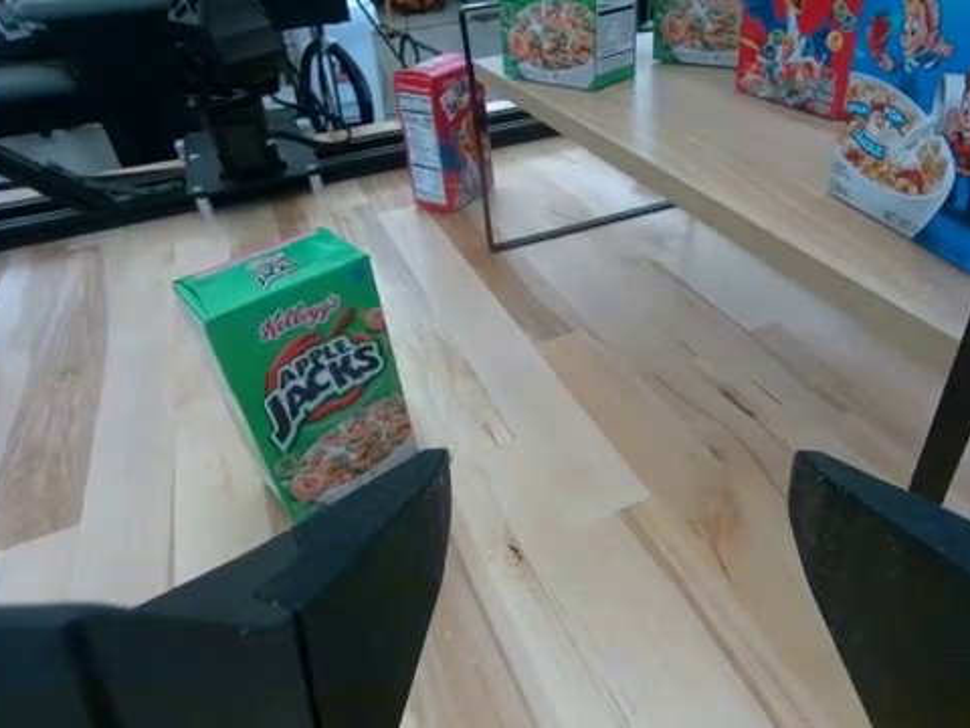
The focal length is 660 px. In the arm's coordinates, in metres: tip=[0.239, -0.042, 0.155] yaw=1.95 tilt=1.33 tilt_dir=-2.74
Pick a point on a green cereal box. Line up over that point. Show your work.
Green cereal box: pixel (283, 306)
Spot straight below the gripper: below the image
Offset right in the image ≈ -0.129 m
Offset up in the image ≈ 0.154 m
Image right, in the arm's axes = (cos(yaw), sin(yaw)) = (cos(1.95), sin(1.95)) = (-0.370, 0.929)
Image up, in the arm's axes = (-sin(yaw), cos(yaw)) = (-0.929, -0.370)
Move = offset right × image right + offset up × image up = -0.129 × (-0.370, 0.929) + 0.154 × (-0.929, -0.370) = (-0.095, -0.177) m
Goal = tip + move = (0.239, -0.042) + (-0.095, -0.177) = (0.144, -0.219) m
Length of the move = √((-0.095)² + (-0.177)²) = 0.201 m
Lined up to begin with (within 0.02 m)? 0.201 ≥ 0.02, so no
